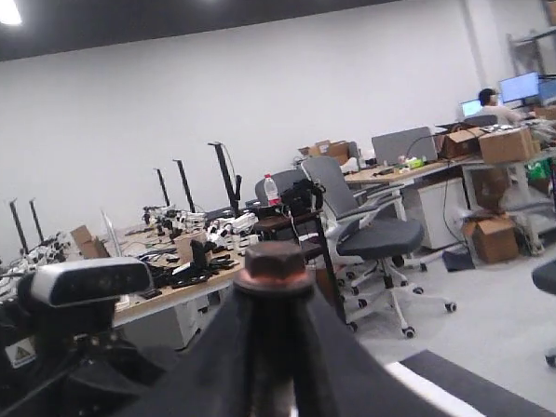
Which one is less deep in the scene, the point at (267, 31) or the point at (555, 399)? The point at (555, 399)
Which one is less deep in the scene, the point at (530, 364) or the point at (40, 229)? The point at (530, 364)
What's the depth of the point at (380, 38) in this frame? ~506 centimetres
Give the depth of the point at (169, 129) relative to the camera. ~457 centimetres
